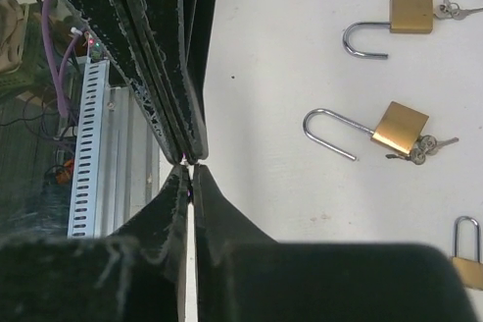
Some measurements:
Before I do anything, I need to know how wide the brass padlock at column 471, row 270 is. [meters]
0.027
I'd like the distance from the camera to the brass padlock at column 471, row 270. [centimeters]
38.2
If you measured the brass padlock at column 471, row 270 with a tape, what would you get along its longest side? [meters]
0.074
